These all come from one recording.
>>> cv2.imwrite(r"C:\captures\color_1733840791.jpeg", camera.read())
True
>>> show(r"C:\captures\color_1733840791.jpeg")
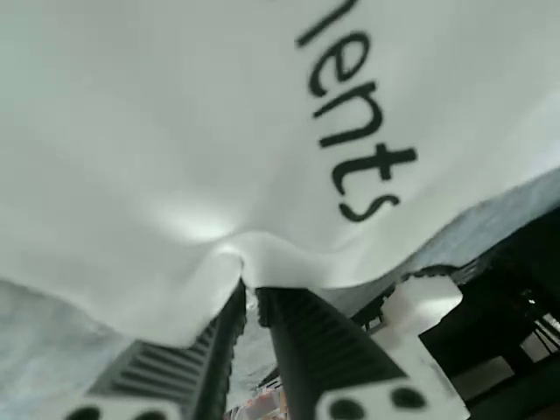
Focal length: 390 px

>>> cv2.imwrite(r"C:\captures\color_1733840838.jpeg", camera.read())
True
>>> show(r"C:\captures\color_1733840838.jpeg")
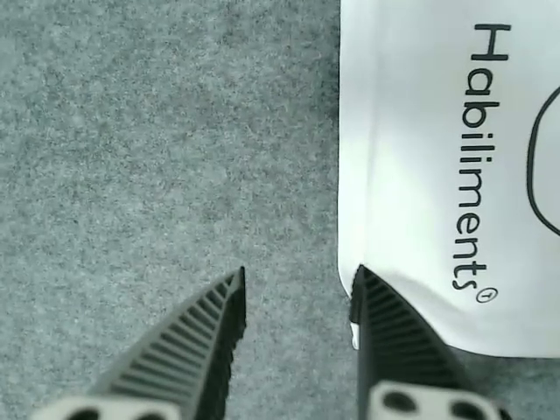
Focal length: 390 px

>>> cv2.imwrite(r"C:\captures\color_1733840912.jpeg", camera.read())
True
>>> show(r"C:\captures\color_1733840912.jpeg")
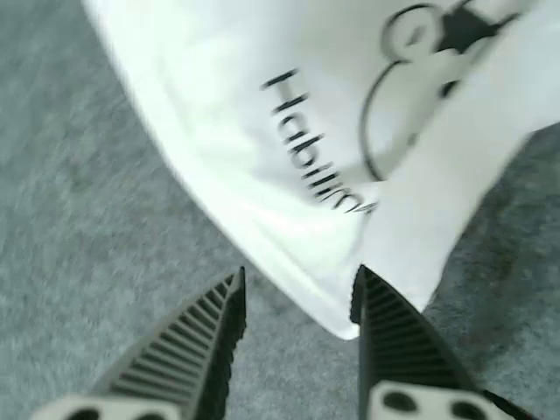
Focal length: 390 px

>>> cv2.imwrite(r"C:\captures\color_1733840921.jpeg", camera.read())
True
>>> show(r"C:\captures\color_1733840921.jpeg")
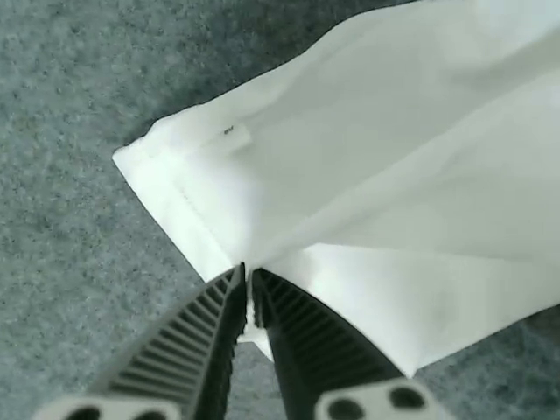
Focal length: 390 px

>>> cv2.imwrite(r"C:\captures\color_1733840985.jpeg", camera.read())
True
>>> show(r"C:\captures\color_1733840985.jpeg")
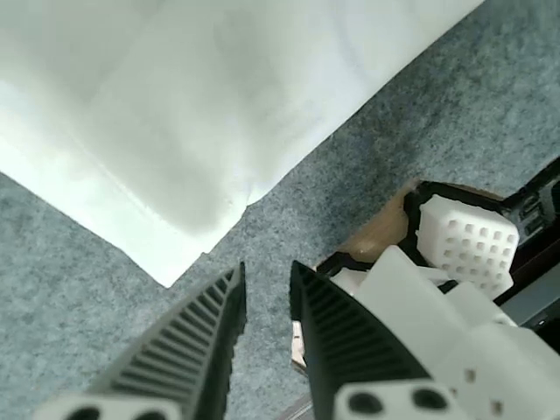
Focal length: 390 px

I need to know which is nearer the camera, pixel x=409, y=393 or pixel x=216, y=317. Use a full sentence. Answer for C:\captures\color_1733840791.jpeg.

Of pixel x=409, y=393 and pixel x=216, y=317, nearest the camera position is pixel x=409, y=393.

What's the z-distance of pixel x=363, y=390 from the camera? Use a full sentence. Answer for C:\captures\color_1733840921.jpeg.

Judging by eye, pixel x=363, y=390 is 7.5 cm from the camera.

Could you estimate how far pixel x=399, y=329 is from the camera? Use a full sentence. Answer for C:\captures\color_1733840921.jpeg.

Relative to the camera, pixel x=399, y=329 sits at a depth of 17.7 cm.

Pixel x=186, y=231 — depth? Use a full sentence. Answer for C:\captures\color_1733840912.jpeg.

The depth at pixel x=186, y=231 is 23.1 cm.

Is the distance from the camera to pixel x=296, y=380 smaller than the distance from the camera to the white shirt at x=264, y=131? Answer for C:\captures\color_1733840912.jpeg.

no

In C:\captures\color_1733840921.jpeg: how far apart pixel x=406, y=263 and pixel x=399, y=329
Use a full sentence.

Pixel x=399, y=329 lies at a distance from pixel x=406, y=263 of about 3.1 cm.

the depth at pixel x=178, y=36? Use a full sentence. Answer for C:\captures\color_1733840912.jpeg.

Pixel x=178, y=36 has a depth from the camera of 20.2 cm.

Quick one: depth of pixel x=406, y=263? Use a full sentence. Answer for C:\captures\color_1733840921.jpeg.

The z-distance from the camera to pixel x=406, y=263 is 17.3 cm.

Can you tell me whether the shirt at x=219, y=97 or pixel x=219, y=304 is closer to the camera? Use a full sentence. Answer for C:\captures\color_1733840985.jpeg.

The shirt at x=219, y=97 and pixel x=219, y=304 differ in depth, and the closer of them is pixel x=219, y=304.

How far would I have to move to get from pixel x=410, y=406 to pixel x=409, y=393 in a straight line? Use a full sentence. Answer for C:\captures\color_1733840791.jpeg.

Going straight from pixel x=410, y=406 to pixel x=409, y=393 covers 0.3 cm.

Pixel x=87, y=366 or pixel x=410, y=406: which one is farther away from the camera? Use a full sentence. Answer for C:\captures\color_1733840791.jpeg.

Between pixel x=87, y=366 and pixel x=410, y=406, the greater distance from the camera belongs to pixel x=87, y=366.

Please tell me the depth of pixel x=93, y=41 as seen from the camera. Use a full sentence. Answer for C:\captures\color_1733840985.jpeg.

Along the camera's viewing axis, pixel x=93, y=41 is 11.1 cm out.

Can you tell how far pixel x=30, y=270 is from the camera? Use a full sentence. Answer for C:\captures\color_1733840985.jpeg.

Pixel x=30, y=270 appears at a camera distance of 14.2 cm.

